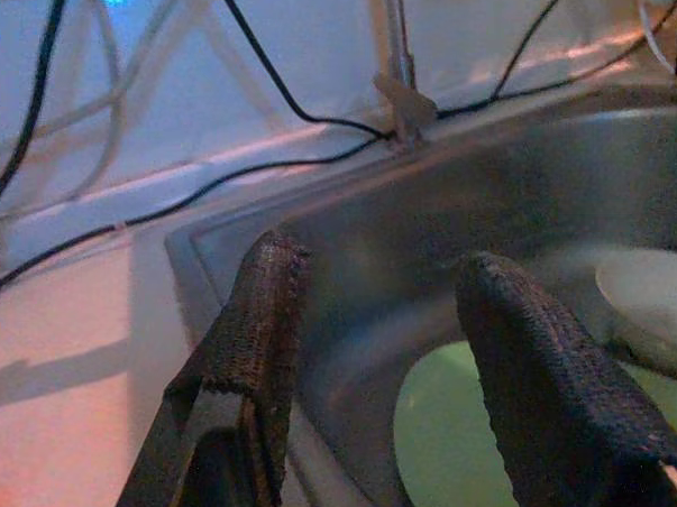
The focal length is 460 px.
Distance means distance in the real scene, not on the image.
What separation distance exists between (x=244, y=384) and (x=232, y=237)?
28.5 cm

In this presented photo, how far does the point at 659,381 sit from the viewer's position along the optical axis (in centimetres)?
32.7

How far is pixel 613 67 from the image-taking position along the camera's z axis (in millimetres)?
533

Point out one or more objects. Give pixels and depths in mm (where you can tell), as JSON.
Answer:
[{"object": "green plate", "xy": [460, 452]}, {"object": "white plate", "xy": [652, 295], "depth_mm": 398}]

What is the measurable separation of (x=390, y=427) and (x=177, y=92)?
0.319 m

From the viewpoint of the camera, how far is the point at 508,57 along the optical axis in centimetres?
51.3

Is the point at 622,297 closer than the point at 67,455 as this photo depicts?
No

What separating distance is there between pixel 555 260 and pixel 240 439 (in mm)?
480

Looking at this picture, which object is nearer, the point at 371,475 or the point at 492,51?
the point at 371,475

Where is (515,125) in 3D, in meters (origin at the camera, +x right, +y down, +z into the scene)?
(0.176, -0.128, 0.447)

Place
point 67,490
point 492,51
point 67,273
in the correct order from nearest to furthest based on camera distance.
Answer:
1. point 67,490
2. point 67,273
3. point 492,51

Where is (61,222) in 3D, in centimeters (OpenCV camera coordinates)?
(-22.6, -2.5, 37.2)

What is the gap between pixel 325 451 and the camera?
158 millimetres

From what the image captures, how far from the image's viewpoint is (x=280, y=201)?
0.380 meters

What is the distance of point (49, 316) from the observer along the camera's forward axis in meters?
0.288

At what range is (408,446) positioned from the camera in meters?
0.320

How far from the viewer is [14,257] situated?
359 millimetres

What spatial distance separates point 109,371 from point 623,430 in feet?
0.753
